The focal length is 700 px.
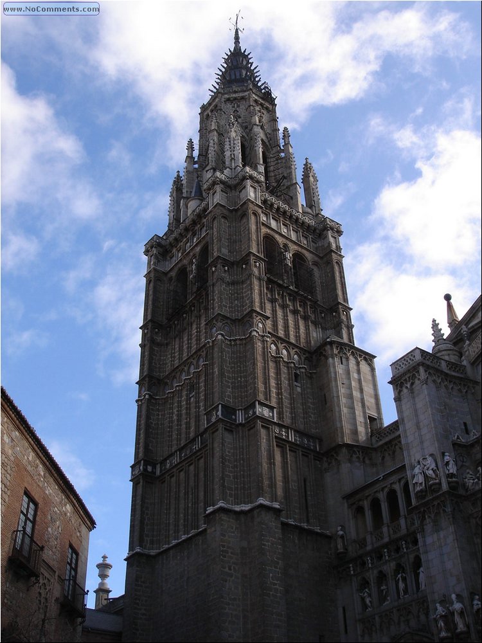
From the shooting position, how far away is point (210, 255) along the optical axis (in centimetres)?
4706

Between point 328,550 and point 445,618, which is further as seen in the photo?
point 328,550

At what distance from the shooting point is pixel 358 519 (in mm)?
37312

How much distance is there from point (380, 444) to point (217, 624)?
14.1 meters

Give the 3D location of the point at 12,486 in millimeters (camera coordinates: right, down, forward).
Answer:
(-8874, 6403, 27328)

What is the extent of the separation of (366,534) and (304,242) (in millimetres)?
23696

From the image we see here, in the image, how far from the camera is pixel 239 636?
31.6 m

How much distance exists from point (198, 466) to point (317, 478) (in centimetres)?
674

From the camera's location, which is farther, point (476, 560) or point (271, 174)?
point (271, 174)

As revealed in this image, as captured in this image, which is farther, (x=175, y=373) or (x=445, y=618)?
(x=175, y=373)

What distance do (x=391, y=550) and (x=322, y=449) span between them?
8.75 metres

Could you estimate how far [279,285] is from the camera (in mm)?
46688

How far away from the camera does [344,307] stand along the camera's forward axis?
4875 centimetres

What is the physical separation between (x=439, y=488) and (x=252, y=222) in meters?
23.3

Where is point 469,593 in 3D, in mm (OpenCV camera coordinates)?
(8869, 10541, 27312)

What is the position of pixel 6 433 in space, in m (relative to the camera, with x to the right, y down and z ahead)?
(-9.08, 4.33, 27.19)

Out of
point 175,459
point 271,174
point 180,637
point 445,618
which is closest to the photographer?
point 445,618

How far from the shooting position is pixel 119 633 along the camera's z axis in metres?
37.5

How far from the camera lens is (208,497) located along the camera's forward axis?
36.8 metres

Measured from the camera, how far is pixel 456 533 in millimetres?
28859

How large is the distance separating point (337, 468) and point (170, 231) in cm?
2557

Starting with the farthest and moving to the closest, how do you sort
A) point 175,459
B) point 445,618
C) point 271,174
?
point 271,174 > point 175,459 > point 445,618

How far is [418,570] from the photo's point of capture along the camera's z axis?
3158cm
